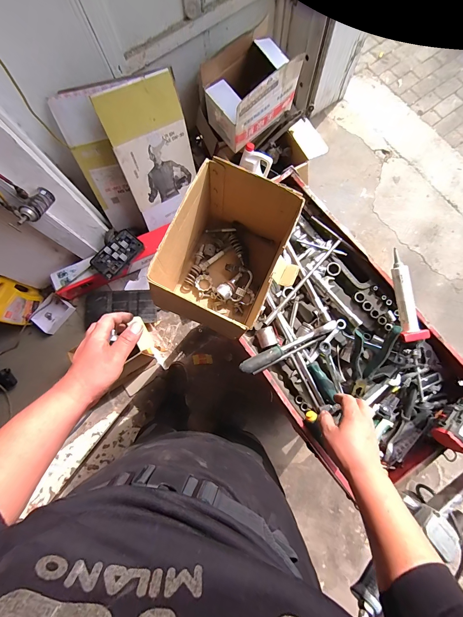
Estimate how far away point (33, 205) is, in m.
0.940
